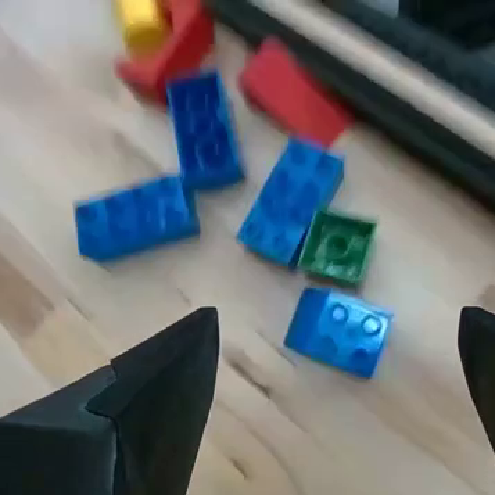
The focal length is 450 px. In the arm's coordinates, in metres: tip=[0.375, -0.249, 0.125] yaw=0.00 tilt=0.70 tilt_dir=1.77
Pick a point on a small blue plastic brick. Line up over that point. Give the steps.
Small blue plastic brick: pixel (339, 330)
Where the gripper would land: (354, 363)
Gap right in the image ≈ -0.007 m
Gap up in the image ≈ 0.014 m
Image right, in the arm's axes = (cos(yaw), sin(yaw)) = (cos(0.00), sin(0.00)) = (1.000, 0.000)
Image up, in the arm's axes = (-sin(yaw), cos(yaw)) = (0.000, 1.000)
Move = gap right × image right + gap up × image up = -0.007 × (1.000, 0.000) + 0.014 × (0.000, 1.000) = (-0.007, 0.014) m
Target = tip + move = (0.375, -0.249) + (-0.007, 0.014) = (0.368, -0.235) m
Distance to move = √((-0.007)² + 0.014²) = 0.016 m
Lined up to begin with (within 0.02 m)? 0.016 < 0.02, so yes
